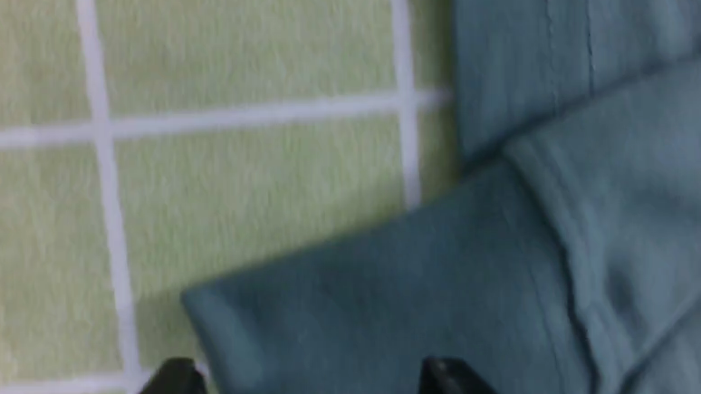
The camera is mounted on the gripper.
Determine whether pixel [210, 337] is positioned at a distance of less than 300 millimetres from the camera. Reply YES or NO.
YES
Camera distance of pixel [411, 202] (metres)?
About 0.131 metres from the camera.
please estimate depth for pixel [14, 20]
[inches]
4.8 inches from the camera.
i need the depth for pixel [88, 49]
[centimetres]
Around 12.3 centimetres.
